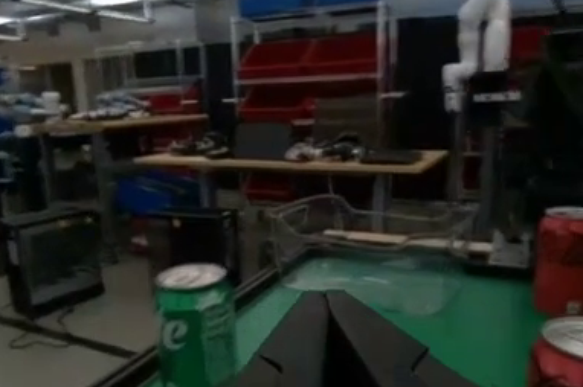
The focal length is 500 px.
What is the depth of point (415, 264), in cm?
75.0
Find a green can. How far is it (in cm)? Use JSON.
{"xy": [196, 294], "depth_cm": 38.4}
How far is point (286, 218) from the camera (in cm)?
72.5
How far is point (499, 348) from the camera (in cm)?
51.1
